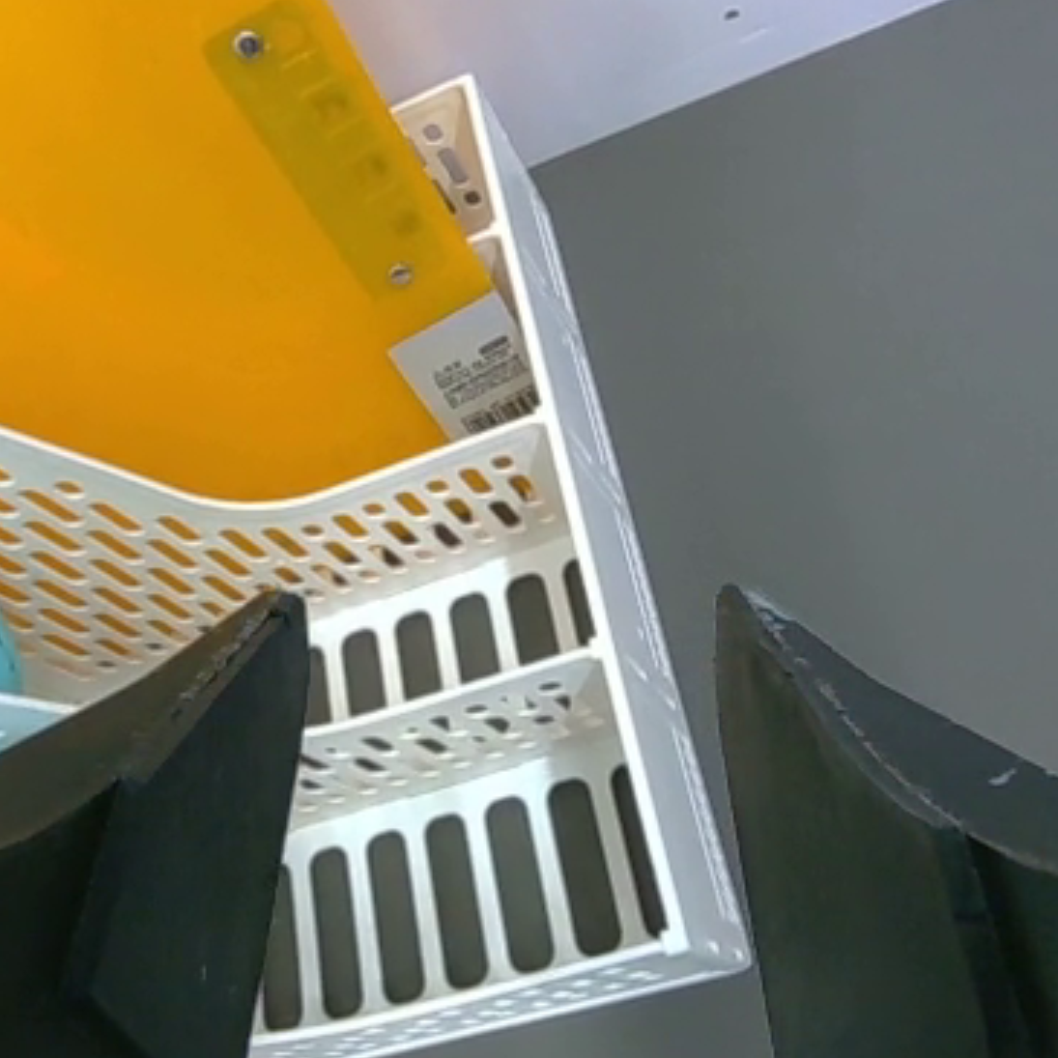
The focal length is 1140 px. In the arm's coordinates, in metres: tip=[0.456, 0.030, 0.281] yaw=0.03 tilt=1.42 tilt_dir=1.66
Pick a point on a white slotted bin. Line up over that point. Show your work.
White slotted bin: pixel (505, 853)
Spot straight below the gripper: (810, 921)
Gap right in the image: about -0.100 m
Gap up in the image: about 0.027 m
Image right, in the arm's axes = (cos(yaw), sin(yaw)) = (cos(0.03), sin(0.03)) = (1.000, 0.030)
Image up, in the arm's axes = (-sin(yaw), cos(yaw)) = (-0.030, 1.000)
Move = gap right * image right + gap up * image up = -0.100 * (1.000, 0.030) + 0.027 * (-0.030, 1.000) = (-0.101, 0.024) m
Target = tip + move = (0.456, 0.030) + (-0.101, 0.024) = (0.355, 0.054) m
Length of the move = sqrt((-0.101)^2 + 0.024^2) = 0.104 m
Lined up before the move (within 0.02 m)? 0.104 >= 0.02, so no
